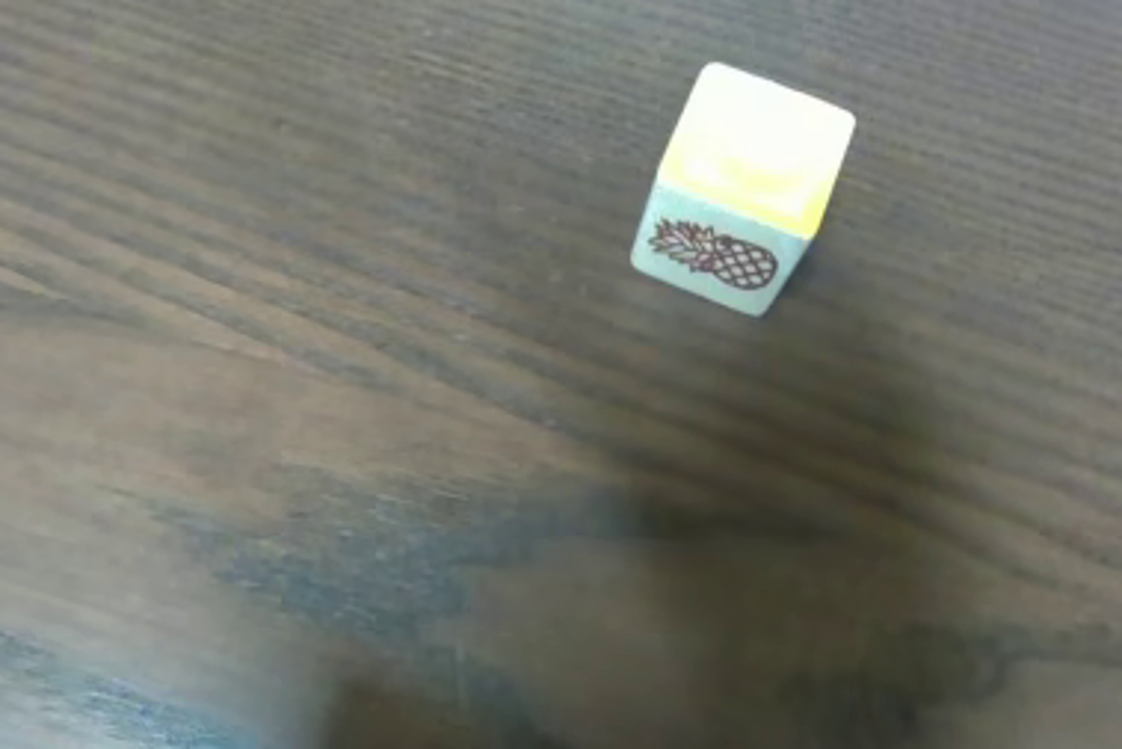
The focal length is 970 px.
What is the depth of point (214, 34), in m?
0.213
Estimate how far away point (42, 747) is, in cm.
16.7
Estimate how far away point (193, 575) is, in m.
0.177
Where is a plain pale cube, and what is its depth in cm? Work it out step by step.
Pixel: (756, 146)
Edges: (699, 295), (783, 86)
Span in pixels = sqrt((783 - 699)^2 + (295 - 86)^2) = 225 px
Actual span ≈ 4.0 cm
Depth = focal length * actual span / span in pixels = 970 * 4.0 / 225 = 17.2 cm
